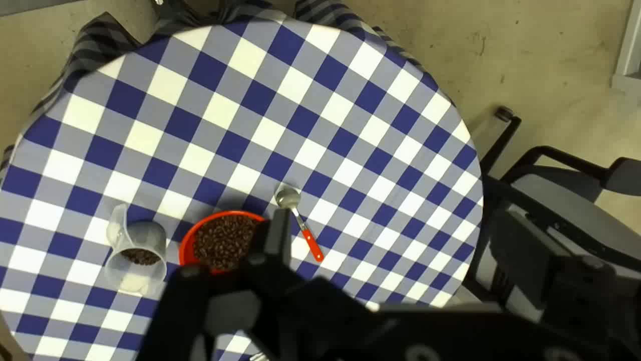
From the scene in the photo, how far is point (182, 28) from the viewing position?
51.5 cm

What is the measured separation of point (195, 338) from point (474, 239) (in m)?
0.818

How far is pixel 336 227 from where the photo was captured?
2.278ft

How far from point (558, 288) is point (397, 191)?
0.599m

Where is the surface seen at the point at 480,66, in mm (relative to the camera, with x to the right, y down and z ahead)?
(714, -504, 1632)

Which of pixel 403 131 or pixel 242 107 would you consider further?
pixel 403 131

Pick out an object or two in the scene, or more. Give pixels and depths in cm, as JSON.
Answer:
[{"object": "jar", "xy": [145, 235], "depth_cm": 57.0}, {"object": "spoon", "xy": [312, 244], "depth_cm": 68.4}]

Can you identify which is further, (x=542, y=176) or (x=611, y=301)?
(x=542, y=176)

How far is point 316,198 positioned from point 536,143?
1708 millimetres

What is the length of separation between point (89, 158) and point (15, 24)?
2.919 feet

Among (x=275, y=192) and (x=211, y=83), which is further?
(x=275, y=192)

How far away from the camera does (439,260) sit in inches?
31.74

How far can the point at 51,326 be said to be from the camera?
641mm

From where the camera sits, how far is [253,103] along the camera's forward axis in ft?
1.834

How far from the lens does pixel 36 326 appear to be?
63.3 centimetres

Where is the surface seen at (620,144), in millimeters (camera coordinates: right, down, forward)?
(1690, -201, 2069)

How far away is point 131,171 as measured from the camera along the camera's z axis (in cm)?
55.7

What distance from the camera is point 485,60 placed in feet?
5.324
